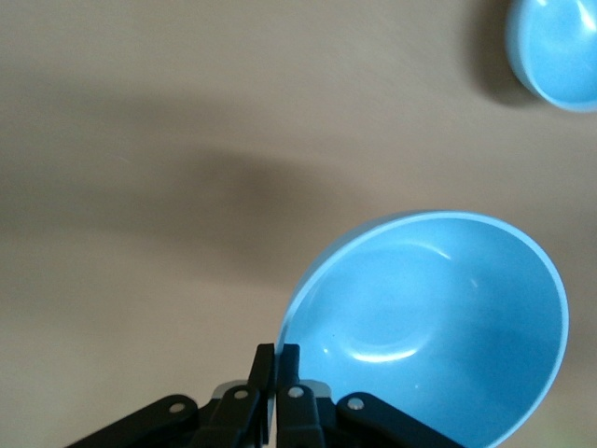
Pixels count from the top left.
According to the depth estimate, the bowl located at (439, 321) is 194 mm from the camera.
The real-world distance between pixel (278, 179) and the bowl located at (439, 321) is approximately 215 mm.
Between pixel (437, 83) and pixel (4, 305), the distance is 500 mm.
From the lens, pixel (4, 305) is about 385 mm away.
